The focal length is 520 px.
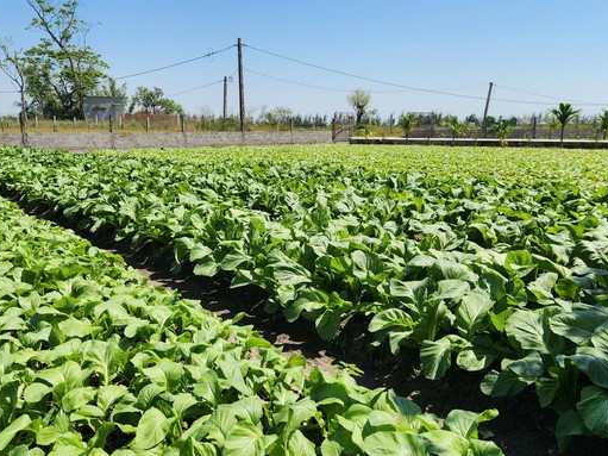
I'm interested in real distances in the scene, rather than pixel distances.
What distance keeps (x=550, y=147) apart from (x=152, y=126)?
91.3 feet

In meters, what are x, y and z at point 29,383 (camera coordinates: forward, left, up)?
(2.45, 1.34, -0.76)

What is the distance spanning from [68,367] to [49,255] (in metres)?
2.28

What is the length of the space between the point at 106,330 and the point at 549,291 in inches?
113

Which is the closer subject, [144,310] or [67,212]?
[144,310]

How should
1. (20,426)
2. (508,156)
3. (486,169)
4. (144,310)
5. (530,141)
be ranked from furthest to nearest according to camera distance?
1. (530,141)
2. (508,156)
3. (486,169)
4. (144,310)
5. (20,426)

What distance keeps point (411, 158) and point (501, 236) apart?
14.4 metres

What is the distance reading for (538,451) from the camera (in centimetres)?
272

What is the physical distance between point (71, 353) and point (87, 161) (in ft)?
38.5

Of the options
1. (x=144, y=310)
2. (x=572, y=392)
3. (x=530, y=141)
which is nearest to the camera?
(x=572, y=392)

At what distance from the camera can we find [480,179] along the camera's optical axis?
9.55 meters

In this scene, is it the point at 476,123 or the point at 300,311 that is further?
the point at 476,123

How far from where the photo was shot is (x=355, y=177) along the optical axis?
10108 mm

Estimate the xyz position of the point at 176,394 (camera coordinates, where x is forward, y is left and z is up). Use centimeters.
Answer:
(235, 59, -77)

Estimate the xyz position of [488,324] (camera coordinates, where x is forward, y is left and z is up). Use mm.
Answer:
(3111, -1083, -568)

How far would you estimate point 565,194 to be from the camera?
761cm

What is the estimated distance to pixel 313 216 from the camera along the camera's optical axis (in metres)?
5.50

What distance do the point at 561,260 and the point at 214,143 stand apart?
30932 millimetres

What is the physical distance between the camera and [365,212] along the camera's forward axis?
6392mm

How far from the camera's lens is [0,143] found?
25.1m

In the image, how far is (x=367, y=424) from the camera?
1.97 meters

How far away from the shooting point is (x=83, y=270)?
4.02m

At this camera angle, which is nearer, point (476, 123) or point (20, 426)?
point (20, 426)
